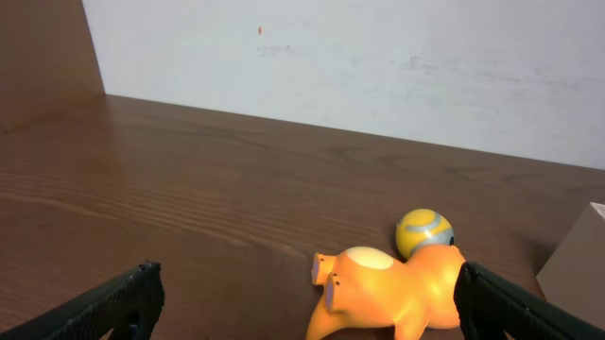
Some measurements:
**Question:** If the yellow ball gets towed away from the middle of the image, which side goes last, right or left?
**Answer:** left

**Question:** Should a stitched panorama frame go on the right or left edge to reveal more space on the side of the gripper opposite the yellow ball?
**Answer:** left

